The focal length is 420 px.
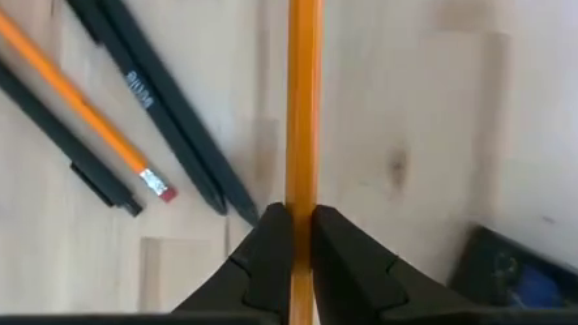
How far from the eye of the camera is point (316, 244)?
9.1 cm

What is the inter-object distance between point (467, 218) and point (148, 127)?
0.537 feet

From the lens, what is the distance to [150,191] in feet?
0.69

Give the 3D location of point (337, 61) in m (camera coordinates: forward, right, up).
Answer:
(0.205, 0.023, 0.048)

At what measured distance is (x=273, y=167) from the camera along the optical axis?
209 millimetres

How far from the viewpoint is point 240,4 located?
20.2 centimetres

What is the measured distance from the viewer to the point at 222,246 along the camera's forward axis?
21.3cm

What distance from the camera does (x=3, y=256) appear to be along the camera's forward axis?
21.2 centimetres

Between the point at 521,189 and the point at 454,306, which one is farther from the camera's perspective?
the point at 521,189

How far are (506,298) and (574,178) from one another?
0.221 ft

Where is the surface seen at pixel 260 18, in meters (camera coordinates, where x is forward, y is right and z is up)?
(0.203, -0.014, 0.069)

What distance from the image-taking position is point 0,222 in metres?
0.21

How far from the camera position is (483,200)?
21.3cm

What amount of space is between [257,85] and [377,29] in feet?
0.21

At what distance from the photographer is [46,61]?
201mm

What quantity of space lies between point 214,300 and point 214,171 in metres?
0.14

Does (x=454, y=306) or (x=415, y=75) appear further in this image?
(x=415, y=75)

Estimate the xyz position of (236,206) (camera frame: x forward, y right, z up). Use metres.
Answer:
(0.206, -0.026, -0.021)

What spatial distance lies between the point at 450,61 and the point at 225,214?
131mm

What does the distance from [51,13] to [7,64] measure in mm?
34

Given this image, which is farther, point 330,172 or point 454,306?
point 330,172
